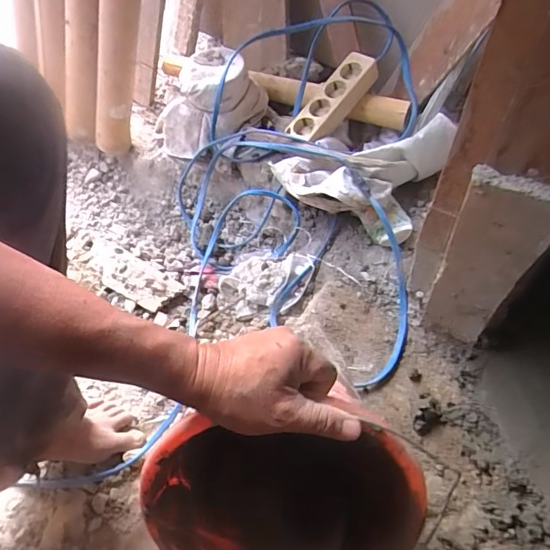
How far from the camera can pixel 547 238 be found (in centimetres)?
42.3

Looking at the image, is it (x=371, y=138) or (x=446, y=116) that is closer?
(x=446, y=116)

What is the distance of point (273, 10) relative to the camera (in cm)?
87.7

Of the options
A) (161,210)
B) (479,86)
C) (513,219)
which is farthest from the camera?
(161,210)

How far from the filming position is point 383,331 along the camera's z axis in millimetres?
667

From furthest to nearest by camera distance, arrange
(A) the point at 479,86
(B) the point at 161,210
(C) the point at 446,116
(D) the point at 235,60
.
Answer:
1. (B) the point at 161,210
2. (D) the point at 235,60
3. (C) the point at 446,116
4. (A) the point at 479,86

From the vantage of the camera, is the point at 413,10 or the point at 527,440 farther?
the point at 413,10

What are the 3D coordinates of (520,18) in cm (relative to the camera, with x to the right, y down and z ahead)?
(17.8, -18.6, 33.3)

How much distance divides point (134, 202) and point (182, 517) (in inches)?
26.46

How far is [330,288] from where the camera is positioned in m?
0.708

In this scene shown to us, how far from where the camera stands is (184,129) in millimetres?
874

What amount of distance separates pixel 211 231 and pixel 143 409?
13.12 inches

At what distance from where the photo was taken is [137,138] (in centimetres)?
100.1

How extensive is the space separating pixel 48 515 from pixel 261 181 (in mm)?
613

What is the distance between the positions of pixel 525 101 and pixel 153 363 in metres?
0.354

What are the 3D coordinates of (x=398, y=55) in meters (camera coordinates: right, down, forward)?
(0.222, -0.393, 0.823)

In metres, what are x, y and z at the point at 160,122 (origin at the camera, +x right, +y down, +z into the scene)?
(-0.240, -0.317, 0.956)

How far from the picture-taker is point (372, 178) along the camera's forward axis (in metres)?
0.681

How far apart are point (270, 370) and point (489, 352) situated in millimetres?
393

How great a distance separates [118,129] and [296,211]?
1.389 ft

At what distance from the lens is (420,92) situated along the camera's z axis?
0.750m

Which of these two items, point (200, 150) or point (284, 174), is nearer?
point (284, 174)

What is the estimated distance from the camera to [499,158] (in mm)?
419
